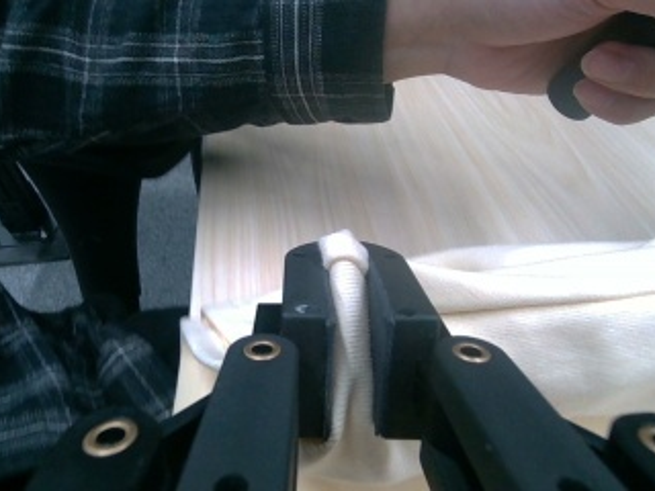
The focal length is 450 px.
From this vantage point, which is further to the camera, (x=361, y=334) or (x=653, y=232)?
(x=653, y=232)

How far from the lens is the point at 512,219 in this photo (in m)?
0.27

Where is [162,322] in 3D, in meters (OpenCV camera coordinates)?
(-0.119, 0.055, 0.312)

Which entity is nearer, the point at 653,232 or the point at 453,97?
the point at 653,232

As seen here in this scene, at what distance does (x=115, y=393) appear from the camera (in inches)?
10.70

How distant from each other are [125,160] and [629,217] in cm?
31.9

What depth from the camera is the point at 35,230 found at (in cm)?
120.5

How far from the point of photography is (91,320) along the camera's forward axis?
1.014 feet

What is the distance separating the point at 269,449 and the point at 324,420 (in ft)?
0.10

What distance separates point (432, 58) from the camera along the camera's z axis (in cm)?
19.9

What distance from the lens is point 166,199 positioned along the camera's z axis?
131.2 cm

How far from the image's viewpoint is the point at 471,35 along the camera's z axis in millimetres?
182

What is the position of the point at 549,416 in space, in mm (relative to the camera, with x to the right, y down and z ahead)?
(28, 22, 59)

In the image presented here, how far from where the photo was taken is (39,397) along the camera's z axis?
0.722ft

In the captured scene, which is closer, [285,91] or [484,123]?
[285,91]

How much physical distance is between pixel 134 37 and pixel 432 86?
258 millimetres

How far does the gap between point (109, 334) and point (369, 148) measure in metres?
0.23
